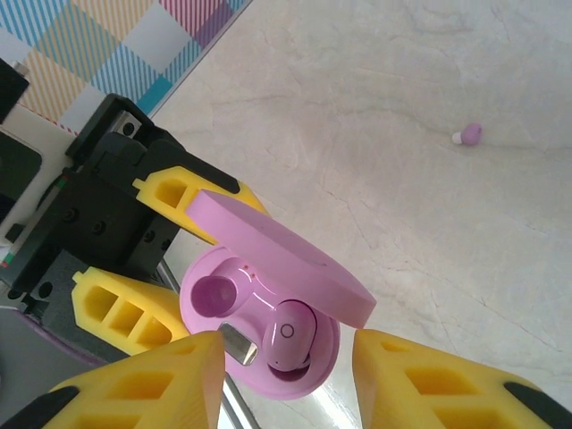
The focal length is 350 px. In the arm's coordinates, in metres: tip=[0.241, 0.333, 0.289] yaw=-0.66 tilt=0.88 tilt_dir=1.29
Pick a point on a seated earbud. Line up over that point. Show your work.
Seated earbud: at (290, 334)
Where the gripper would land: (306, 346)
Error right in the image ≈ -0.005 m
Error up in the image ≈ 0.003 m
Image right, in the arm's axes = (cos(yaw), sin(yaw)) = (cos(-0.66), sin(-0.66)) = (0.790, -0.613)
Image up, in the arm's axes = (-sin(yaw), cos(yaw)) = (0.613, 0.790)
Move = error right × image right + error up × image up = -0.005 × (0.790, -0.613) + 0.003 × (0.613, 0.790) = (-0.002, 0.005) m
New position = tip + move = (0.241, 0.333) + (-0.002, 0.005) = (0.239, 0.338) m
Length of the move = √((-0.002)² + 0.005²) = 0.005 m
Lined up already (within 0.02 m)? 0.005 < 0.02, so yes
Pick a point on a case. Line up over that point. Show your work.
Case: at (268, 258)
Where the gripper would land: (306, 346)
Error right in the image ≈ 0.003 m
Error up in the image ≈ 0.020 m
Image right, in the arm's axes = (cos(yaw), sin(yaw)) = (cos(-0.66), sin(-0.66)) = (0.790, -0.613)
Image up, in the arm's axes = (-sin(yaw), cos(yaw)) = (0.613, 0.790)
Move = error right × image right + error up × image up = 0.003 × (0.790, -0.613) + 0.020 × (0.613, 0.790) = (0.015, 0.014) m
New position = tip + move = (0.241, 0.333) + (0.015, 0.014) = (0.256, 0.347) m
Length of the move = √(0.015² + 0.014²) = 0.021 m
Lined up already (within 0.02 m)? 0.021 ≥ 0.02, so no
